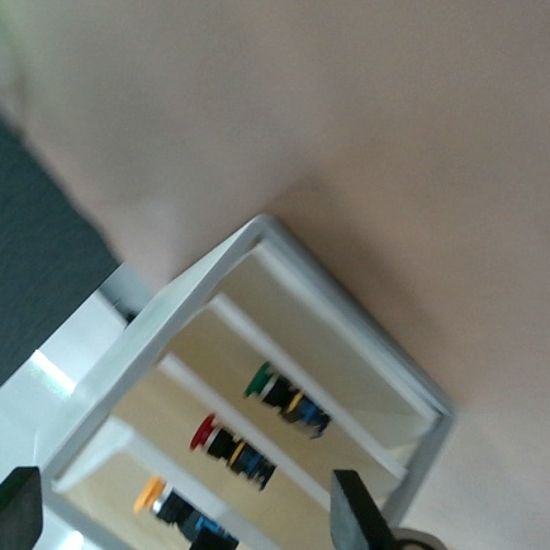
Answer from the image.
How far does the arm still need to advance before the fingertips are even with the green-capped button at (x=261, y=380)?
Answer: About 279 millimeters.
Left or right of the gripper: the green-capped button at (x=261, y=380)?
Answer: Right.
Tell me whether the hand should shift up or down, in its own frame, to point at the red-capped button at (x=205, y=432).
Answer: Down.
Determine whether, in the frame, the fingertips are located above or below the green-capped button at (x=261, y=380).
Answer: Below.
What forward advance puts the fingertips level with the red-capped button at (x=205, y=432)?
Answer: About 277 millimeters.
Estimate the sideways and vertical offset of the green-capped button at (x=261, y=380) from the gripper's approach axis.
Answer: Right by 50 millimeters and down by 27 millimeters.
